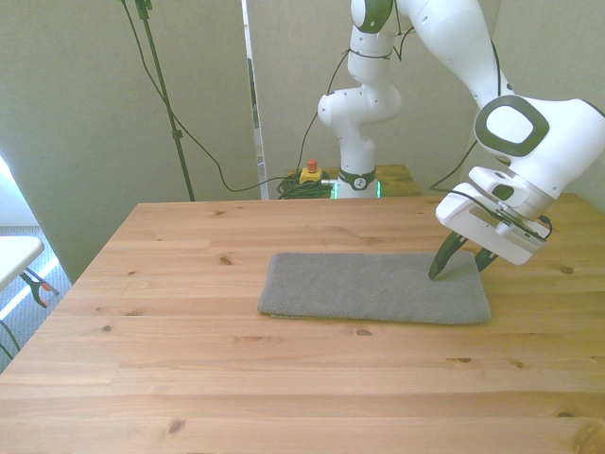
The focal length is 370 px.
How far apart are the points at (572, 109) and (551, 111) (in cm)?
2.5
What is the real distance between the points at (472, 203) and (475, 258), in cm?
13.5
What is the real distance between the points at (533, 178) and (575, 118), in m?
0.095
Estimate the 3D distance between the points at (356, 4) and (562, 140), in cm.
48.2
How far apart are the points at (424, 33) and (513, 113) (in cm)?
23.2
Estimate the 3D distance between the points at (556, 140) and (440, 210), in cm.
18.7
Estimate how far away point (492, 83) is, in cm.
68.7
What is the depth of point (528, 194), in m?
0.553
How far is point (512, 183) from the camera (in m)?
0.558
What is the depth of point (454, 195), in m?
0.590
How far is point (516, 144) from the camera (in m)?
0.554
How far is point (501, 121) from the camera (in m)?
0.569
